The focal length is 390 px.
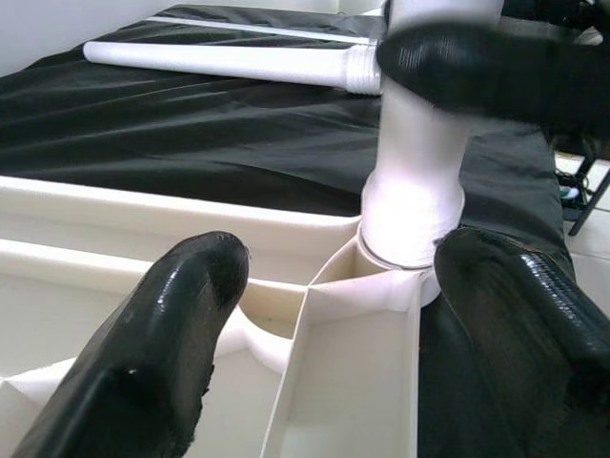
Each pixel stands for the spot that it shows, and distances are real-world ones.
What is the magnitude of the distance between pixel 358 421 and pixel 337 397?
16mm

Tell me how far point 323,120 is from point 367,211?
216mm

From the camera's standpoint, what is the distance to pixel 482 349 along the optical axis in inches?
2.96

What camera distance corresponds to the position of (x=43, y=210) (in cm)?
28.8

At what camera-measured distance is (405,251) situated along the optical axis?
8.59 inches

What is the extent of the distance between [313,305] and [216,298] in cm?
14.8

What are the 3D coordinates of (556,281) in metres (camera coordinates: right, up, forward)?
(0.042, -0.009, 0.065)

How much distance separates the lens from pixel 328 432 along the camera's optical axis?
0.614ft

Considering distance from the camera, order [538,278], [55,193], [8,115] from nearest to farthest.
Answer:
[538,278], [55,193], [8,115]

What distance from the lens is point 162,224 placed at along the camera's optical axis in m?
0.270

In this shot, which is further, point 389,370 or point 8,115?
point 8,115

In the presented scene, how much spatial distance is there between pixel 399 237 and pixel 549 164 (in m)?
0.232

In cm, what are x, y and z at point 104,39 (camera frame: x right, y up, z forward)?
(-31.6, 28.8, 58.9)

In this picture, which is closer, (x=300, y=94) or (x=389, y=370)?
(x=389, y=370)

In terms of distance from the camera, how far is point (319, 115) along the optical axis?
1.388 ft

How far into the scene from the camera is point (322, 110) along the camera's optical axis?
432 mm

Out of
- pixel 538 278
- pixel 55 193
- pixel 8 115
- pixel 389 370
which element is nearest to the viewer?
pixel 538 278

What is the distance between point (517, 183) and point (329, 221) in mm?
195

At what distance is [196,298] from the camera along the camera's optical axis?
2.76 inches

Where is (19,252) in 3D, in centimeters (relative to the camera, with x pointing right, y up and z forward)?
(-19.9, -1.7, 26.3)

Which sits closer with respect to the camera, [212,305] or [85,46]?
[212,305]

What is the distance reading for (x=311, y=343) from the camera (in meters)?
0.219

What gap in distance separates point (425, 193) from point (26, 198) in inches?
11.30
